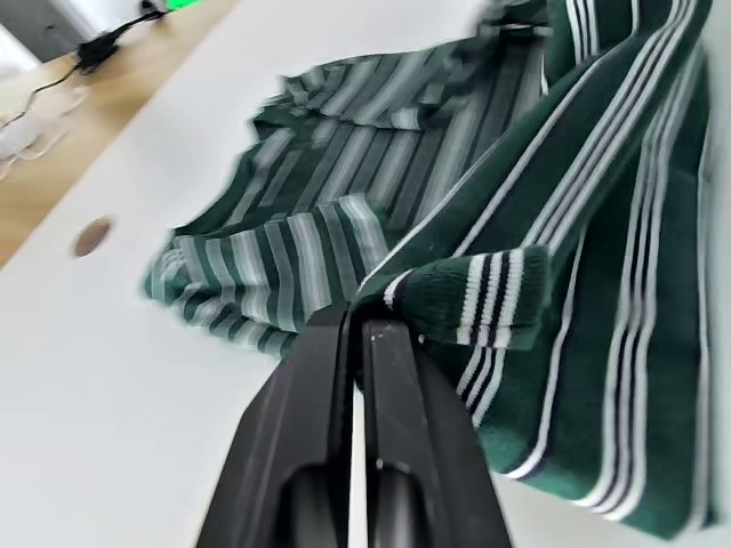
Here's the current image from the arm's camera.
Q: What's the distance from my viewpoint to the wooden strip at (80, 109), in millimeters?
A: 548
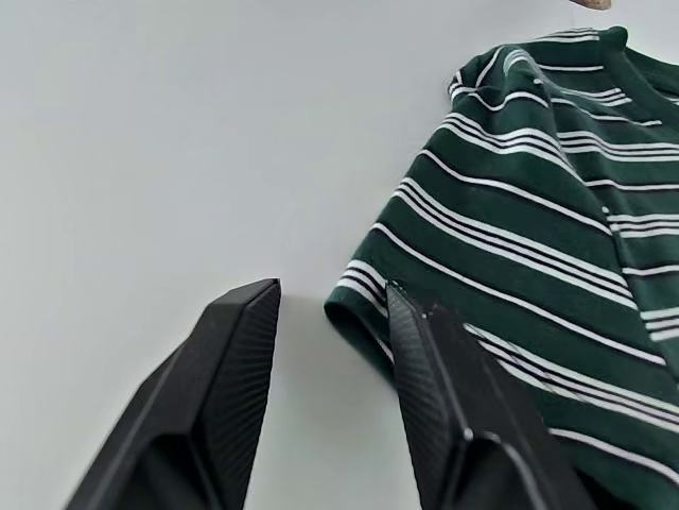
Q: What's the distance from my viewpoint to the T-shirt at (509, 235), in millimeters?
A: 119
